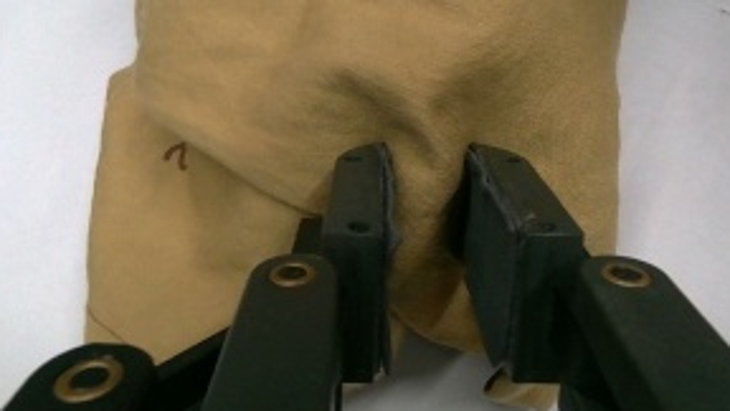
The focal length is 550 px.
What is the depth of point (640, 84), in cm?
16.5
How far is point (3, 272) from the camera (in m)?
0.140
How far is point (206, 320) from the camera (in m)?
0.111
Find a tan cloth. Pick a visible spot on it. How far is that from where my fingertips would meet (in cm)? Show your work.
Where the fingertips would meet: at (434, 219), depth ~ 11.4 cm
Tan cloth: at (363, 16), depth ~ 9.5 cm
Forward = object depth - fingertip depth = 9.5 - 11.4 = -1.9 cm
Right of the fingertips ~ -1.4 cm
Down from the fingertips ~ -3.6 cm
Distance = sqrt(forward**2 + right**2 + down**2) = sqrt((-1.9)**2 + (-1.4)**2 + (-3.6)**2) = 4.3 cm
